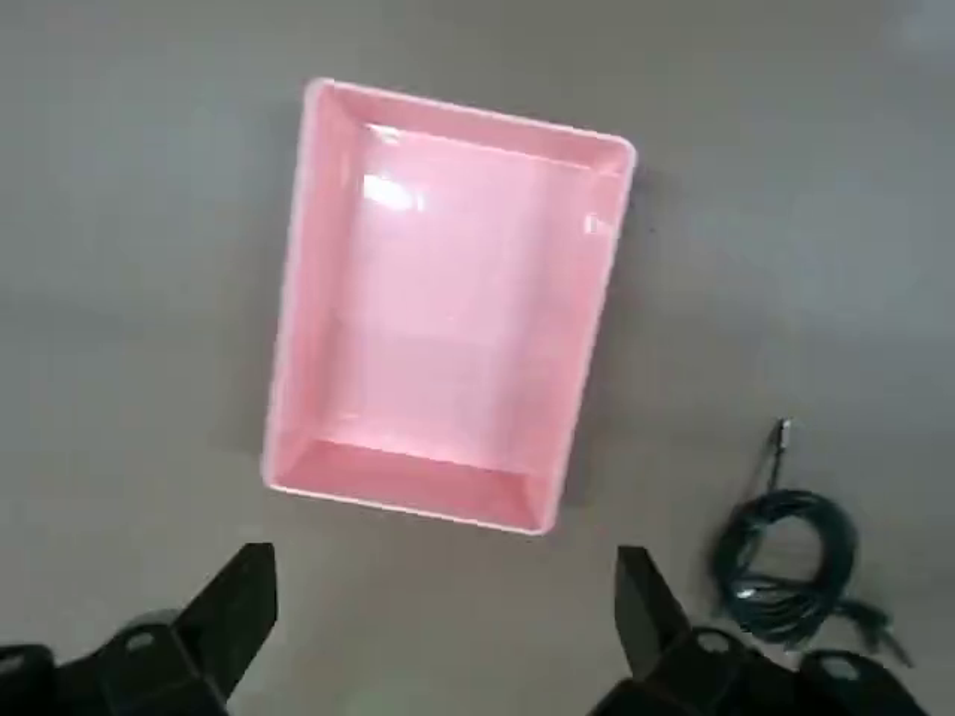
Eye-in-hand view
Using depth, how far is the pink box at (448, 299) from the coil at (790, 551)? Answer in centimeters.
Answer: 42.9 centimeters.
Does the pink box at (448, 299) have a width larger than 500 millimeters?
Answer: Nope.
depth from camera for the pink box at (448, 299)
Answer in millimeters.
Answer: 531 millimeters.
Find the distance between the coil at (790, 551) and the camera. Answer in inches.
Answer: 23.0 inches.
